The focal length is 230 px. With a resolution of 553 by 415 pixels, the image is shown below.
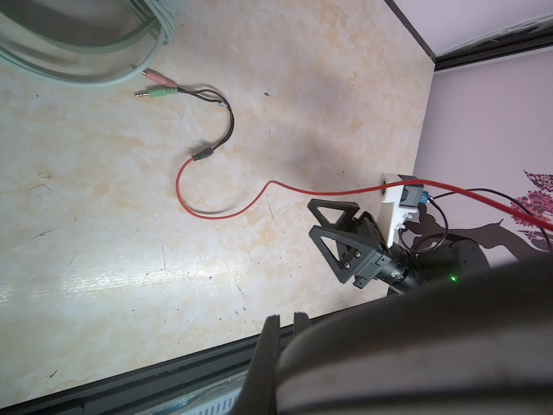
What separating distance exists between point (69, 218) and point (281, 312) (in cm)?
37.9

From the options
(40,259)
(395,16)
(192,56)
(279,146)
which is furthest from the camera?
(395,16)

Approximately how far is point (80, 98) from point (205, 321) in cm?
33.1

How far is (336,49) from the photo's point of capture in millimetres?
444

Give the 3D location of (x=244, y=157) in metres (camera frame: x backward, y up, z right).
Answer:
(-0.377, 0.077, -0.051)

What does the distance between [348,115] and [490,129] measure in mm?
458

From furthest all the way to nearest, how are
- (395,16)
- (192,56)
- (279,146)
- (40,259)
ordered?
(395,16), (279,146), (192,56), (40,259)

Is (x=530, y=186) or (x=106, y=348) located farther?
(x=530, y=186)

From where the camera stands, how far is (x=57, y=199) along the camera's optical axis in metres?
0.26

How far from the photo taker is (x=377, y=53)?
1.692ft

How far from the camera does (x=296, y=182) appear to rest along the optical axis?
1.471 ft

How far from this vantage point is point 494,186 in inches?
23.91

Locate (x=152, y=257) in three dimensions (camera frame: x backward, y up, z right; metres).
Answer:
(-0.328, -0.063, -0.170)

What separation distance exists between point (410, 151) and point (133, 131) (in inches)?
27.91

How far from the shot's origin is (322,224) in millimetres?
366

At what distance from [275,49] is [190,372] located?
511mm

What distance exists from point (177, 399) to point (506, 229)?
0.82 m

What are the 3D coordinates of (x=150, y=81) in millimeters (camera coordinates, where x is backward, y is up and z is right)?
(-284, 145, -154)

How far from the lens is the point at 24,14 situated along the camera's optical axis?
21.8cm

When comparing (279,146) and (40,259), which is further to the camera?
(279,146)

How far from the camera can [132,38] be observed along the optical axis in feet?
0.84

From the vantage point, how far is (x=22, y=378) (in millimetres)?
276

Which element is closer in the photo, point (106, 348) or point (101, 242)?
point (101, 242)
